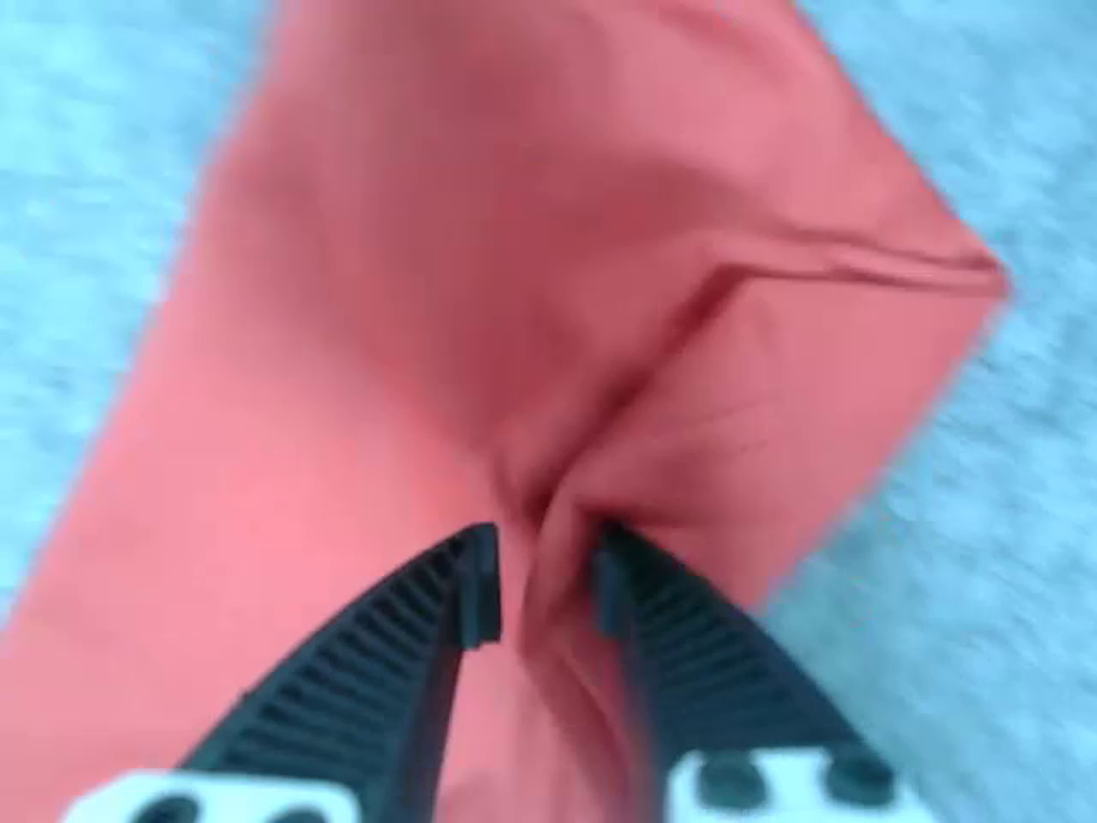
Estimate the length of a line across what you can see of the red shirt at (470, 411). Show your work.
True size ≈ 16.7 cm
Edges: (115, 411), (921, 411)
Size in pixels = 921 - 115 = 806 px
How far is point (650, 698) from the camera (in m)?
0.090
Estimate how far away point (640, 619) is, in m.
0.105
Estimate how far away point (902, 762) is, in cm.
16.6
